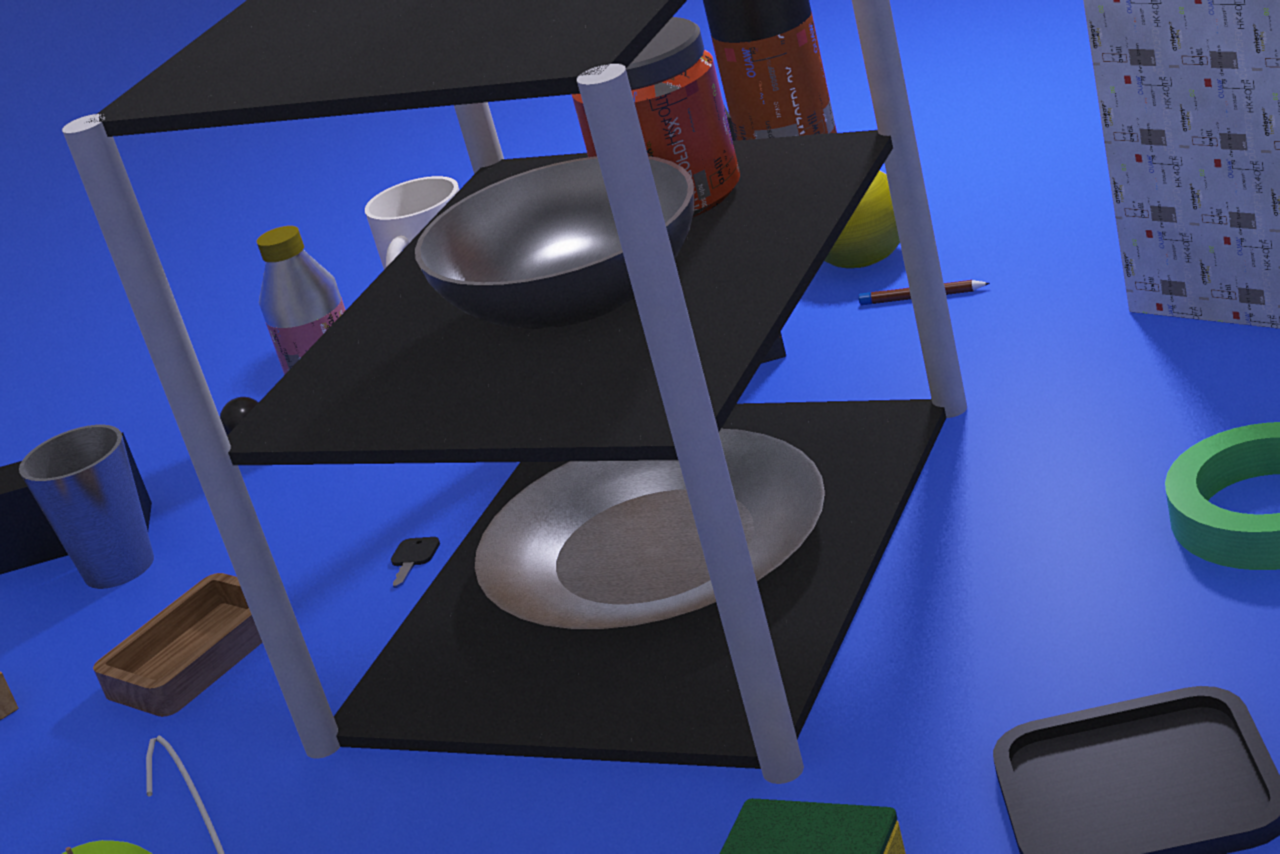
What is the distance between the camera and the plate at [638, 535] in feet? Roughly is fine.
4
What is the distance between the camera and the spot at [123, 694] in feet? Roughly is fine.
4
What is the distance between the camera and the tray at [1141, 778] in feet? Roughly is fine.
3
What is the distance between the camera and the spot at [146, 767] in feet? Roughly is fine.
4
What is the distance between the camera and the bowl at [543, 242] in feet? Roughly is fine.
4
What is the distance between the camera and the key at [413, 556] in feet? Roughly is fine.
4
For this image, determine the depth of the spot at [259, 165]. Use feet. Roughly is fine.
7
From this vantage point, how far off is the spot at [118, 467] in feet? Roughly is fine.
5
